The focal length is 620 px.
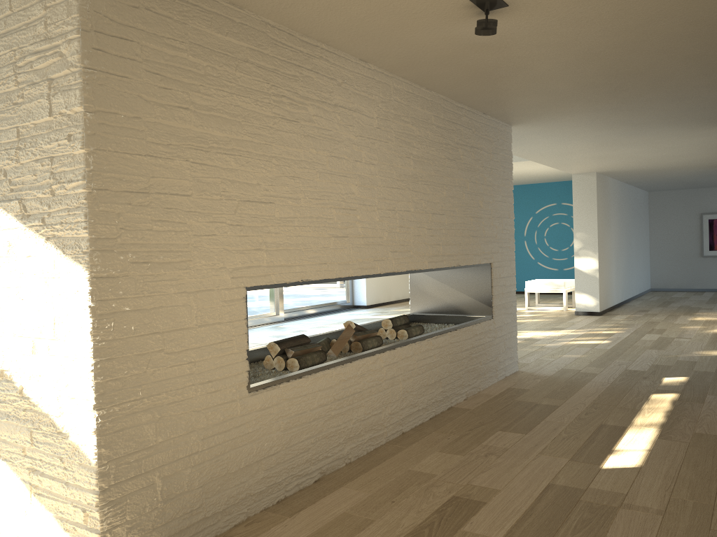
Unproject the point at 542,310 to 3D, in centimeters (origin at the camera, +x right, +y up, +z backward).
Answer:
(278, -75, -940)

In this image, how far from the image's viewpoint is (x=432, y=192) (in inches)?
146

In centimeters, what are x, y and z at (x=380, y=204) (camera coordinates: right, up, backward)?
(11, 29, -322)

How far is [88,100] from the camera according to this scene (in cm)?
183

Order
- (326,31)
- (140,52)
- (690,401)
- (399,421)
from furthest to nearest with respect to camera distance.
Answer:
(690,401) > (399,421) > (326,31) > (140,52)

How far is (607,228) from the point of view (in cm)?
892

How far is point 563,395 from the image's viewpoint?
4.11 m

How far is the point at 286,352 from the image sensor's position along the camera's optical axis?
122 inches

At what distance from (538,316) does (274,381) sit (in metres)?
6.72

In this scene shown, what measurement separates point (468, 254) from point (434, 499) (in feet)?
6.57

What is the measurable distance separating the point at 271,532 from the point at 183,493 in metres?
0.36

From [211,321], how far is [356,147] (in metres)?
1.24

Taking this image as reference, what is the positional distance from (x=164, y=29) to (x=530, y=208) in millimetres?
11072

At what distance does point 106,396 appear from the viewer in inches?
73.3

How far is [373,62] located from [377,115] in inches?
10.2

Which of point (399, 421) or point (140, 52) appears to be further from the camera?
point (399, 421)

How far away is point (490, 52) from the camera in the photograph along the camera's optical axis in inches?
119

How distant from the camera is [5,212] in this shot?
206cm

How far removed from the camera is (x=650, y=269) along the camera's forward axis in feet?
40.0

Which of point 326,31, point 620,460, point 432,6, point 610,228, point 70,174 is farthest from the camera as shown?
point 610,228

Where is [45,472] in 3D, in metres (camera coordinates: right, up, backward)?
(-1.00, -0.68, -1.99)

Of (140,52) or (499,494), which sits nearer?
(140,52)

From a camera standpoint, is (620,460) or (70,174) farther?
(620,460)
